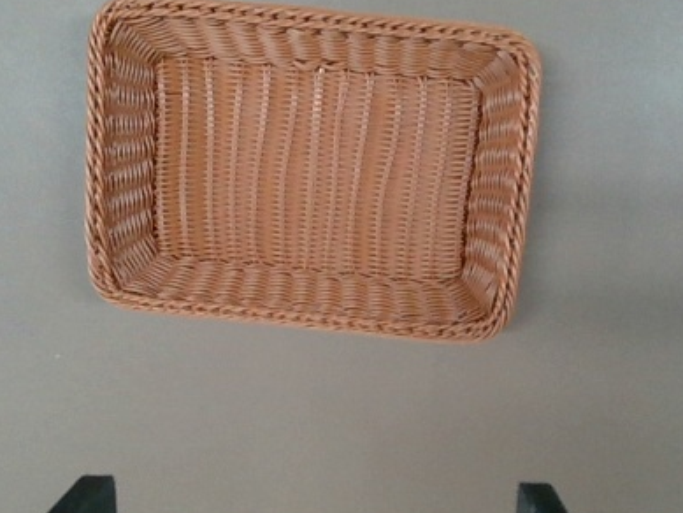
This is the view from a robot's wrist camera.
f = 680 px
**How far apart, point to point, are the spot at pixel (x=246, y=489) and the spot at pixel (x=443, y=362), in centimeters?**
22.3 centimeters

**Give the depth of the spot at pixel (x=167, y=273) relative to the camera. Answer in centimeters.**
58.9 centimeters

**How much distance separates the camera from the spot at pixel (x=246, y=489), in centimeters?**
64.7 centimeters

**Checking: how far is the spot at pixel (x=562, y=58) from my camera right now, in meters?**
0.564 meters

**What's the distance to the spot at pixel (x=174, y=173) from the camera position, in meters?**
0.595 meters

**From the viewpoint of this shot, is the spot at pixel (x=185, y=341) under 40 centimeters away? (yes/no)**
no

